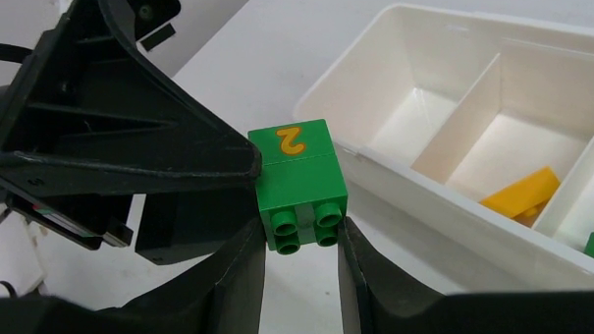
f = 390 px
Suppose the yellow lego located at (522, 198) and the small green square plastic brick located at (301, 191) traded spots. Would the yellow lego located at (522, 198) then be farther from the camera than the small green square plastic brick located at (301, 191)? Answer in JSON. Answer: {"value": "no"}
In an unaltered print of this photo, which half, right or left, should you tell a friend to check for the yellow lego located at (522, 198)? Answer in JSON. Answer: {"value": "right"}
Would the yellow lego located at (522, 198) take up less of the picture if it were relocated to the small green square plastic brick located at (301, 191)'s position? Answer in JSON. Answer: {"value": "no"}
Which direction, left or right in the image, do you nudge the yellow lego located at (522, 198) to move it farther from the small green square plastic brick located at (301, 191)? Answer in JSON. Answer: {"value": "right"}
